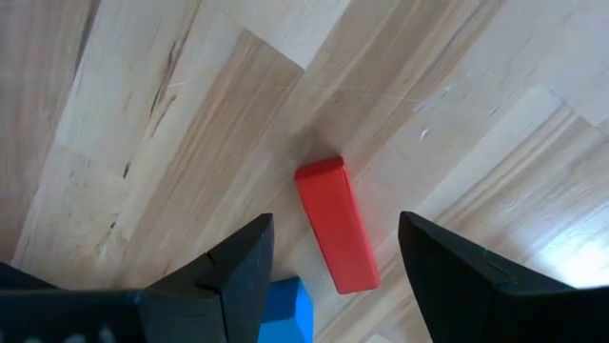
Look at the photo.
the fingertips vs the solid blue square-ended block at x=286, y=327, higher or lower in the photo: higher
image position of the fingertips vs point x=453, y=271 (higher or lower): higher
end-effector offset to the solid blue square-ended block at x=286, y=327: 2 cm left; 8 cm down; 3 cm forward
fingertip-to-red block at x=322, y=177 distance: 4 cm
